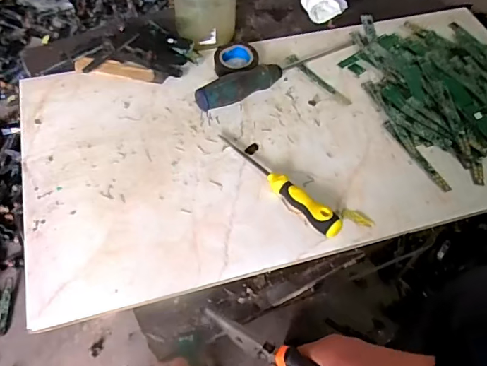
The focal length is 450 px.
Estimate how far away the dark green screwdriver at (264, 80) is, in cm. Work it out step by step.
Opposite edges: (196, 103), (351, 41)
True span across the view: about 19.2 cm
Span in pixels = sqrt((351 - 196)^2 + (103 - 41)^2) = 167 px
Depth = focal length * true span / span in pixels = 450 * 19.2 / 167 = 51.7 cm
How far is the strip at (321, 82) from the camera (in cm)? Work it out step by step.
Opposite edges: (286, 57), (351, 103)
True span across the view: about 9.4 cm
Span in pixels = sqrt((351 - 286)^2 + (103 - 57)^2) = 80 px
Depth = focal length * true span / span in pixels = 450 * 9.4 / 80 = 52.9 cm
